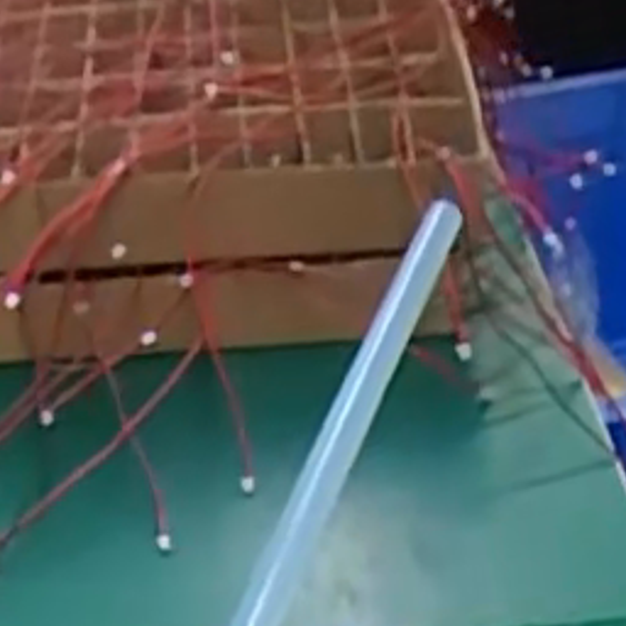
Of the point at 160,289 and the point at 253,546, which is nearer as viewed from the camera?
the point at 253,546

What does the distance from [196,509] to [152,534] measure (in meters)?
0.02

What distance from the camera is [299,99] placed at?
0.63m

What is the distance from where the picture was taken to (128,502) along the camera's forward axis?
21.28 inches

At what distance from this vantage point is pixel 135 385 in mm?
559

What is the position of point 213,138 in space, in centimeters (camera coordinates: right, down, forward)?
(-4.2, -7.4, 59.3)

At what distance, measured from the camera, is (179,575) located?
530 millimetres

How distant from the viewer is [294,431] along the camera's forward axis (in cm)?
58.9

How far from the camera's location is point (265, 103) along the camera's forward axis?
2.036 feet

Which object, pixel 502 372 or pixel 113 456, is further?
pixel 502 372

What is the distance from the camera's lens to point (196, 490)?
552 mm

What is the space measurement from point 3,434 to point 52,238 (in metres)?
0.08

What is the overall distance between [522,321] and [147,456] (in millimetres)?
185

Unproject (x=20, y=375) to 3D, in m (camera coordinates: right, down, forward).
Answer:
(-0.134, 0.029, 0.638)

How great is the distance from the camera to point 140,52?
25.99 inches

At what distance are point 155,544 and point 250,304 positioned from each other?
0.386 feet

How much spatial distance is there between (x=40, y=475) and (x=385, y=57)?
0.832 ft

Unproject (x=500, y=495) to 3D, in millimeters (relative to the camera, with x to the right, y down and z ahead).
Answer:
(74, 72, 559)

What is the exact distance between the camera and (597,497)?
552 millimetres

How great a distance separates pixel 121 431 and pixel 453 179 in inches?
6.78
